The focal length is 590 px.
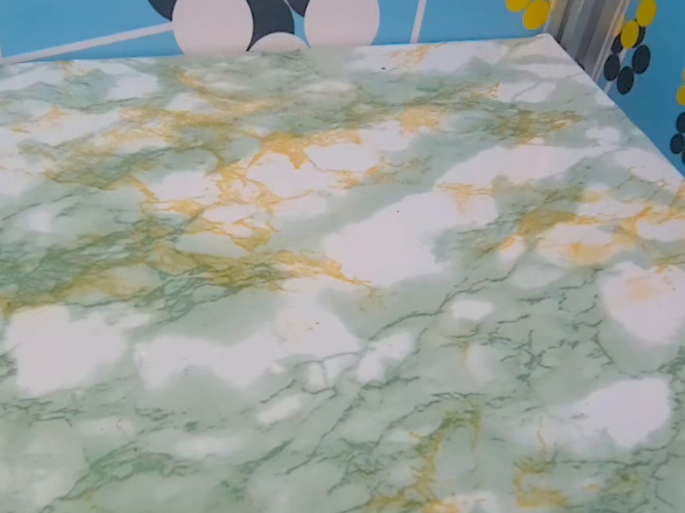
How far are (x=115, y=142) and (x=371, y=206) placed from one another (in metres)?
0.140

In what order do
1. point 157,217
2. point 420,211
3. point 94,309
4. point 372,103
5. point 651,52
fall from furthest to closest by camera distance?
1. point 651,52
2. point 372,103
3. point 420,211
4. point 157,217
5. point 94,309

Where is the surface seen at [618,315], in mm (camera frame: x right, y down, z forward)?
(116, 25, 259)

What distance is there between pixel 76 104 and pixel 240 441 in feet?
0.757

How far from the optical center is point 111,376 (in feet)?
0.683

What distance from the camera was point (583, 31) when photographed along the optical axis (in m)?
0.475

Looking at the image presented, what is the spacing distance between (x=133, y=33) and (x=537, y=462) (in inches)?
14.39

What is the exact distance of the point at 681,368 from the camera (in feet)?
0.792

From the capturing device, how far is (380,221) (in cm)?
28.8

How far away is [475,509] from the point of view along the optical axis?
0.188 meters

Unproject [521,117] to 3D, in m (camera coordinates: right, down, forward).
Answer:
(0.104, -0.075, 0.367)

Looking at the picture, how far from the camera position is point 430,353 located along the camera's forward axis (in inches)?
9.14

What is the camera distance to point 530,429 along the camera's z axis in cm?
21.3

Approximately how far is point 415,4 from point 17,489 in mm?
400

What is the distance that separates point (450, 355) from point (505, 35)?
33.2 cm

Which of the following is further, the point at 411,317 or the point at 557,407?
the point at 411,317

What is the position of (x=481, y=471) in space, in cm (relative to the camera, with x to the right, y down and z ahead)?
(4.7, 6.9, 19.8)

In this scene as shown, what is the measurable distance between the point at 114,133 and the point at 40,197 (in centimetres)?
6.0

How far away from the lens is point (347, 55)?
15.91 inches

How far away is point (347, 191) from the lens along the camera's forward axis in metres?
0.302

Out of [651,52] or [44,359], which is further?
[651,52]

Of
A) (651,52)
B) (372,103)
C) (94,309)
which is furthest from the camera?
(651,52)

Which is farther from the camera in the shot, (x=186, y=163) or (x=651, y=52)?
(x=651, y=52)
